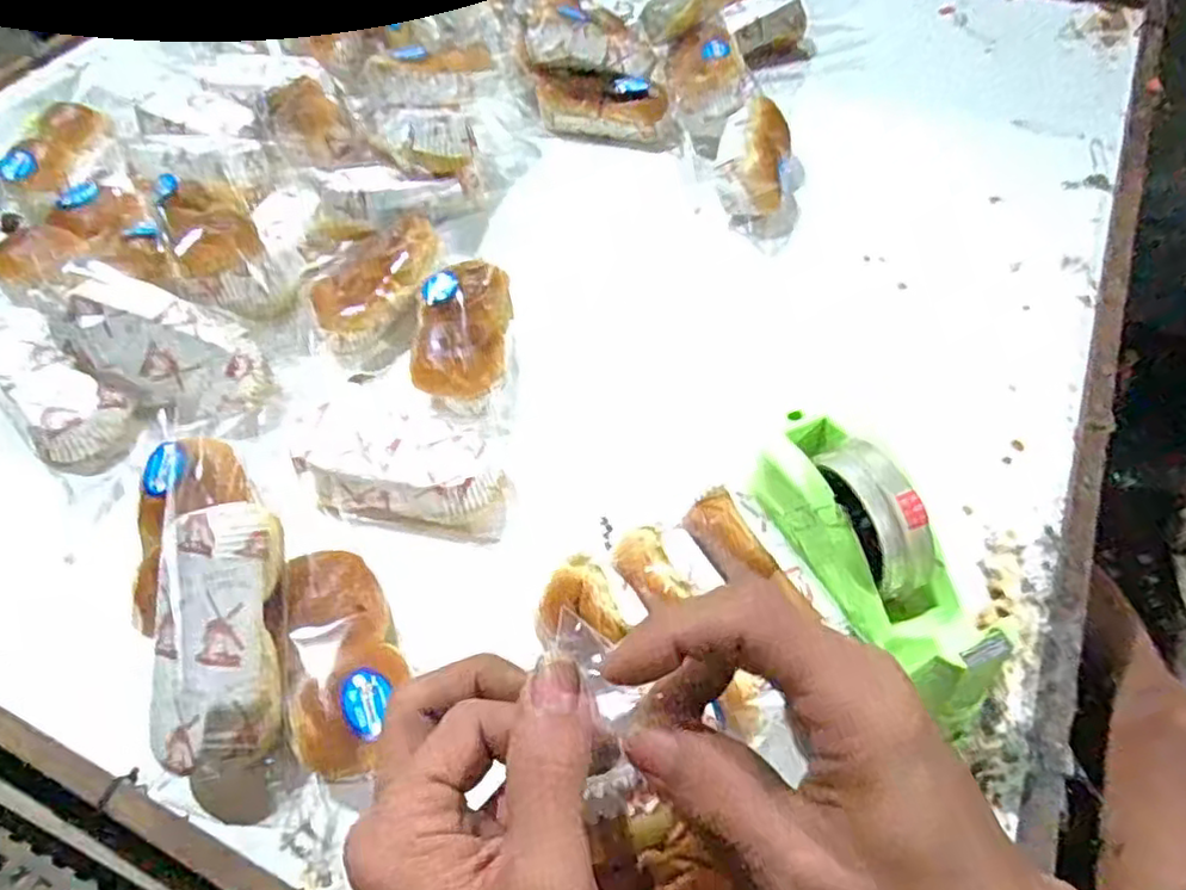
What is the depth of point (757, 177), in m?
0.701
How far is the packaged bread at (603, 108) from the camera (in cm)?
81.9
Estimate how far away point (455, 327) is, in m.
0.588
